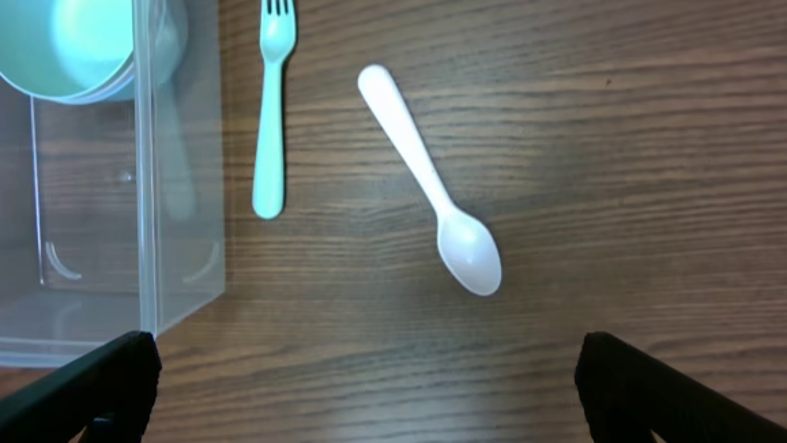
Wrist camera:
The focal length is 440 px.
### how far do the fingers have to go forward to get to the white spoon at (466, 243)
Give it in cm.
16.2

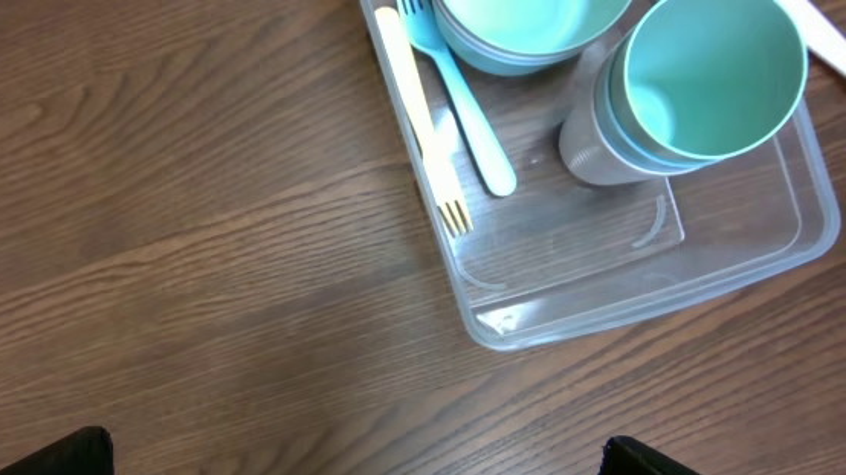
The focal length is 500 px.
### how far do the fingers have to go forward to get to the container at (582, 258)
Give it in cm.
23.5

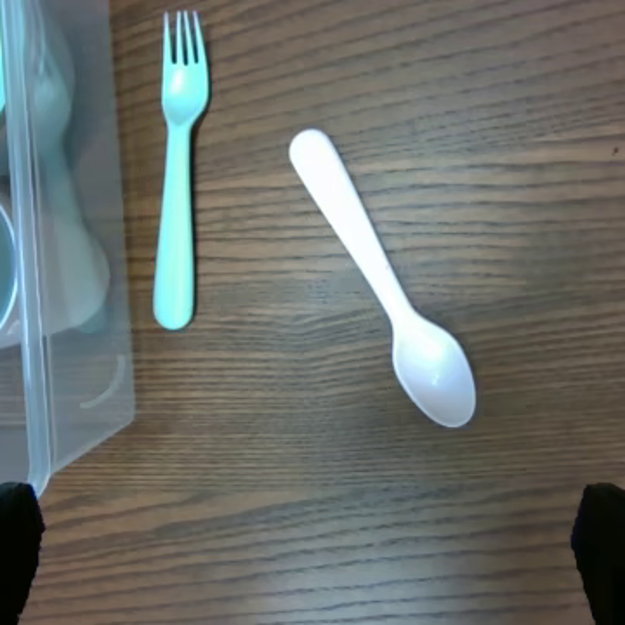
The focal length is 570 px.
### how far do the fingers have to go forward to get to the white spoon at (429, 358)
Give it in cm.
16.1

